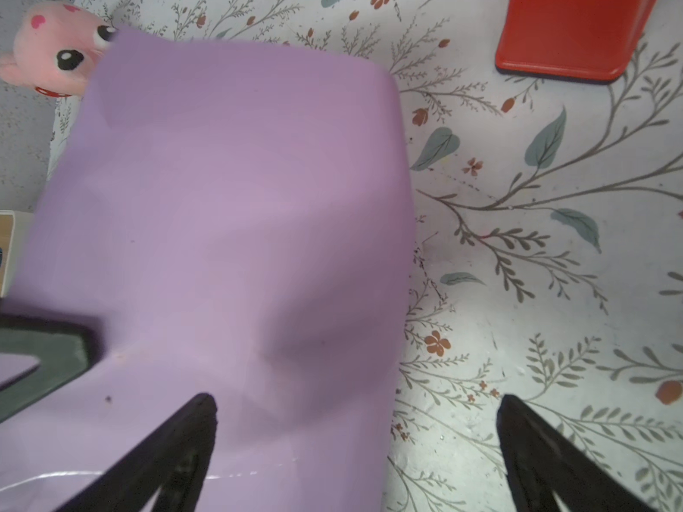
(1) How much reach is still needed along the approach axis to get level with the lilac paper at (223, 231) (cm)?
Solution: 4.7
(2) Tell me whether the lilac paper is above or below the gripper axis in the wrist view, and how far. Measure in cm.
Solution: up by 4.0
(3) What lateral offset separates the lilac paper from the gripper's fingertips (cm)?
Solution: left by 5.3
